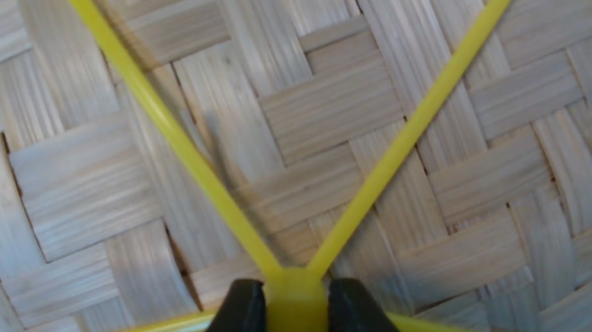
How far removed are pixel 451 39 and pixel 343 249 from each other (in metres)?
0.052

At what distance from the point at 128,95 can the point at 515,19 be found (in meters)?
0.087

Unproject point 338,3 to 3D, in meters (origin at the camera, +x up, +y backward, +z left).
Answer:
(0.035, -0.128, -0.009)

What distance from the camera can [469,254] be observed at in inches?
5.29

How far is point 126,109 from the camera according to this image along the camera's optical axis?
0.427 feet

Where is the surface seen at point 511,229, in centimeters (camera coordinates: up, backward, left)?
(-1.4, -13.5, -4.8)

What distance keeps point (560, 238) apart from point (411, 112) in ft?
0.146

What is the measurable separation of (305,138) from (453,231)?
0.129ft

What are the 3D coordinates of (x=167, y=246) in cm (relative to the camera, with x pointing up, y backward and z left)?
(-1.8, -13.3, 2.9)

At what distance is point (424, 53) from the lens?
5.14 inches

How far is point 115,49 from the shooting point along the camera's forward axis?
0.423ft

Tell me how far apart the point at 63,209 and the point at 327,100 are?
0.064 m

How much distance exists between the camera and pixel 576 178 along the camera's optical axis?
13.4cm

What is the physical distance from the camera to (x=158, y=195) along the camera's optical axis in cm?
13.2

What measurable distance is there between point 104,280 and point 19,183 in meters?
0.029

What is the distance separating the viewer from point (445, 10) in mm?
130

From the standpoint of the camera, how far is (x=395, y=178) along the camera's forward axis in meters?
0.132

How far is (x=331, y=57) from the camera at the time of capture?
129 millimetres
